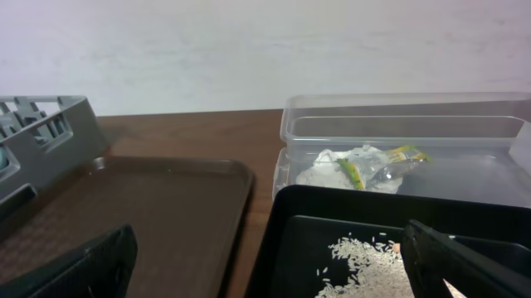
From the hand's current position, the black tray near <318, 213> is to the right.
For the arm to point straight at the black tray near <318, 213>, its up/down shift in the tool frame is 13.3 centimeters down.
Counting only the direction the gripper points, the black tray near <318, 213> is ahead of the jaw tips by 18.6 centimeters.
